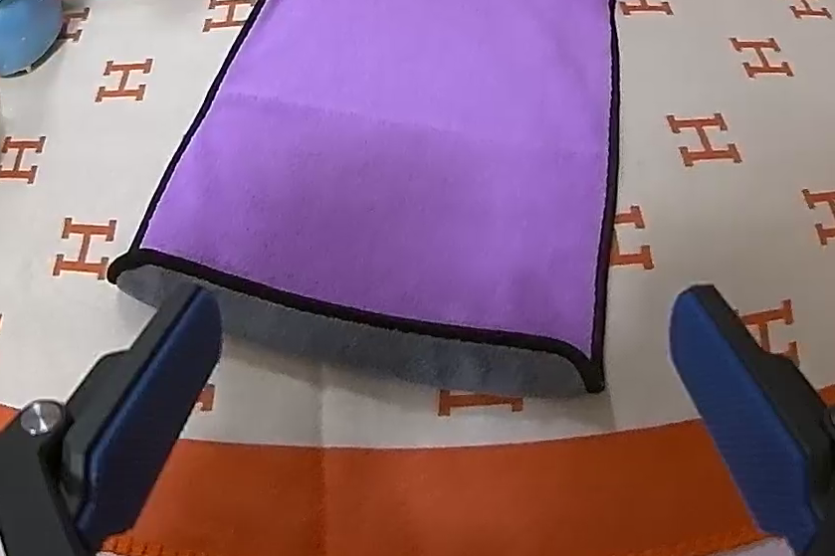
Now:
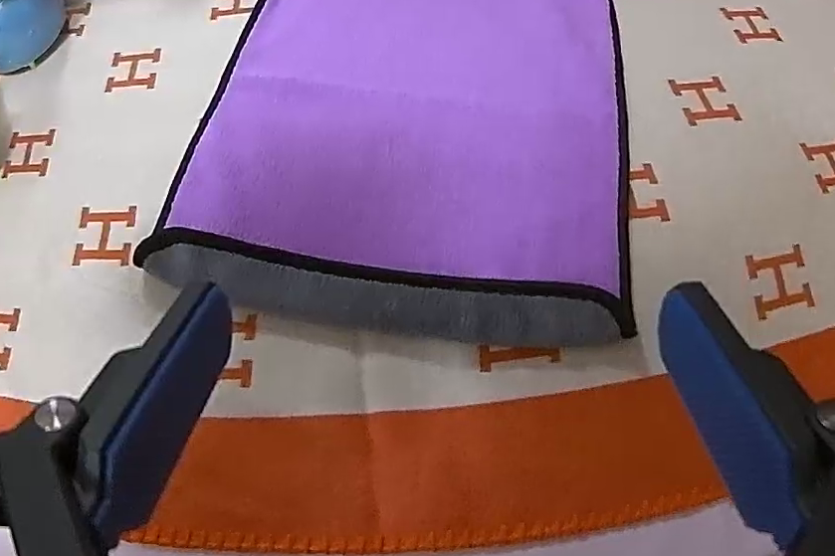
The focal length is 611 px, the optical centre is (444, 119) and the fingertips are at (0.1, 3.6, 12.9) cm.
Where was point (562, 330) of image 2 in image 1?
[523, 382]
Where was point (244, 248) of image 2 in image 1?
[211, 274]
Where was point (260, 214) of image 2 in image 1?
[230, 239]
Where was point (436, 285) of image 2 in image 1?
[396, 328]
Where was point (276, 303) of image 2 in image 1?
[239, 331]
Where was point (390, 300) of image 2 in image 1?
[349, 339]
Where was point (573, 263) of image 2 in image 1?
[542, 312]
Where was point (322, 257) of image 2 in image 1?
[286, 289]
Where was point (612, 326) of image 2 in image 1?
[576, 381]
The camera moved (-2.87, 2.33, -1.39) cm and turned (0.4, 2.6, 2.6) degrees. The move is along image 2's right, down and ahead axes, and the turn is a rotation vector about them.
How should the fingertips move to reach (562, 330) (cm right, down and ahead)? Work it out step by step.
Match in image 1: (523, 382)
Lens distortion: large, but it mostly cancels out here
Corrected for the turn = (523, 382) rotated by (-0.4, -2.6, -2.6) degrees = (507, 382)
Disparity in x = 507 - 562 = -55 px
Pixels from centre = 507 - 444 = 63 px
Depth = (focal length * move right - pixels from centre * move ahead) / disparity = (611 * (-2.87) - 63 * (-1.39)) / (-55) = (-1753.57 - (-87.57)) / (-55) = -1666 / (-55) = 30.3 cm
Right of the camera ~ 6.2 cm
Down from the camera ~ 11.1 cm
From the fingertips = (right, down, depth) - fingertips = (6.2, 11.1, 30.3) - (0.1, 3.6, 12.9) = (6.1, 7.5, 17.4) cm
If I closed now, would that point be between the fingertips? no
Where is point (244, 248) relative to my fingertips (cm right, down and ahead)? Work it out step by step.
Match in image 1: (211, 274)
Lens distortion: too large to triangulate
Depth by eye ~ 32.2 cm
Right of the camera ~ -11.2 cm
Down from the camera ~ 7.2 cm
From the fingertips = (right, down, depth) - fingertips = (-11.2, 7.2, 32.2) - (0.1, 3.6, 12.9) = (-11.3, 3.6, 19.3) cm
If I closed now, would that point be between the fingertips? no
